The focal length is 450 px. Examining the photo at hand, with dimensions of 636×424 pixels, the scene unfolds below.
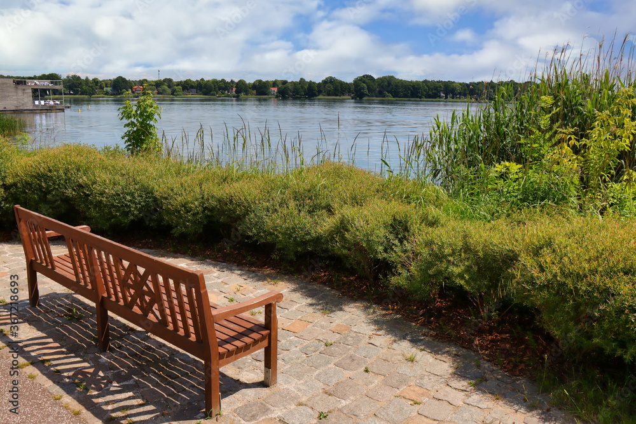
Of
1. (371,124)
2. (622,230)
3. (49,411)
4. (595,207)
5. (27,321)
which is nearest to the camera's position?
(49,411)

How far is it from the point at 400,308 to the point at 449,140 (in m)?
3.63

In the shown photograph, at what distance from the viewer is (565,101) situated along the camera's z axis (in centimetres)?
660

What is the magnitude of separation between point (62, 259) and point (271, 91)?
47.4 metres

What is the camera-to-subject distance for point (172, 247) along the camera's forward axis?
627 centimetres

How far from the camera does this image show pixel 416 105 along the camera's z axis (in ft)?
249

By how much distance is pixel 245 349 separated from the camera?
9.16ft

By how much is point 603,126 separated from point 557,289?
3.91m

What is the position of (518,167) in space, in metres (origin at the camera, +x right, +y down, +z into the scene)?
(2.56, -0.57, 5.68)

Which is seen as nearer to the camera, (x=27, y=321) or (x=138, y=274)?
(x=138, y=274)

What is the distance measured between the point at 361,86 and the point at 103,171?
29.6 metres

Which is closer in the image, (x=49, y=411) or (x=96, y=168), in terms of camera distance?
(x=49, y=411)

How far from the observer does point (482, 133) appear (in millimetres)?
6988

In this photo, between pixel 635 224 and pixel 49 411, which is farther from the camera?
pixel 635 224

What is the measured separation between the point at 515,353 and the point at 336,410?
153 cm

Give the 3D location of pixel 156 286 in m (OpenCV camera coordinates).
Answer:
(-1.01, 0.47, 2.79)

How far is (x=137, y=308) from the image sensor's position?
10.4 feet

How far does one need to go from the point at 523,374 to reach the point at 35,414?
319 cm

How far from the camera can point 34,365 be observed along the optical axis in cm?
324

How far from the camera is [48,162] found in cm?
686

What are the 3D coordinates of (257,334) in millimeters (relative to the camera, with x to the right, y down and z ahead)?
(-391, 794, 2902)

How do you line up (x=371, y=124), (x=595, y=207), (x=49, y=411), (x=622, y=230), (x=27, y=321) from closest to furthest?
(x=49, y=411) → (x=622, y=230) → (x=27, y=321) → (x=595, y=207) → (x=371, y=124)

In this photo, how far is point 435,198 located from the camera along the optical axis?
5.47 meters
